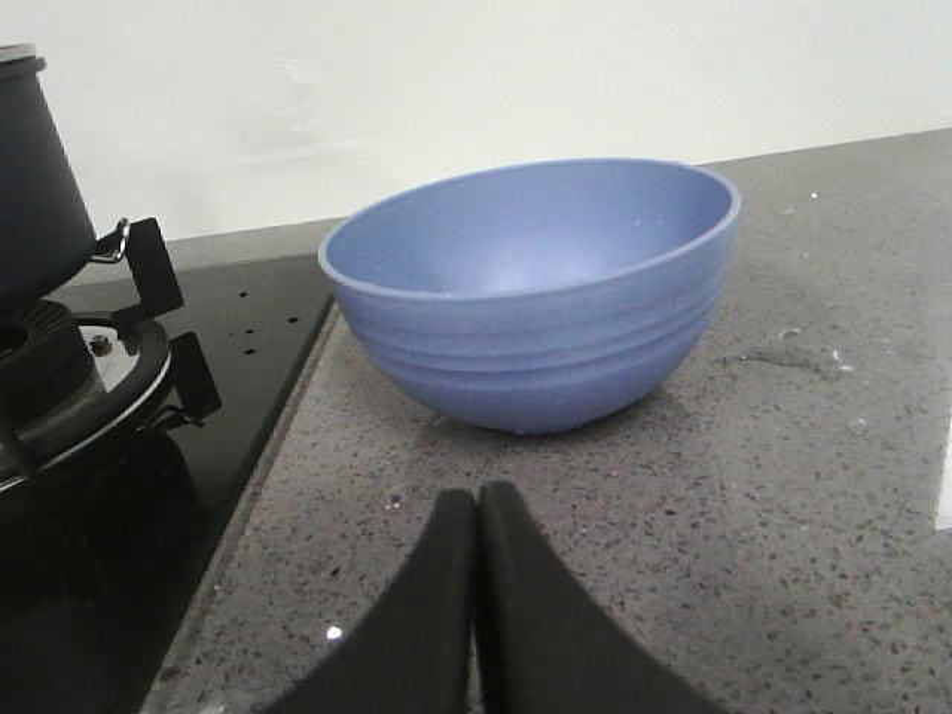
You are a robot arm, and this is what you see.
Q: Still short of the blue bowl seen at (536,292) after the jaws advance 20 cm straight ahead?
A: no
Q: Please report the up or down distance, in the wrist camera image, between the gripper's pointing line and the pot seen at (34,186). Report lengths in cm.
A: up: 2.8 cm
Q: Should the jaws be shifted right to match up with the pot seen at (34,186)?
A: no
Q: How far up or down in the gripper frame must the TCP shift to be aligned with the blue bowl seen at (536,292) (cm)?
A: up: 1.3 cm
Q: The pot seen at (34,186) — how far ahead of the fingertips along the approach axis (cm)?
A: 18.7 cm
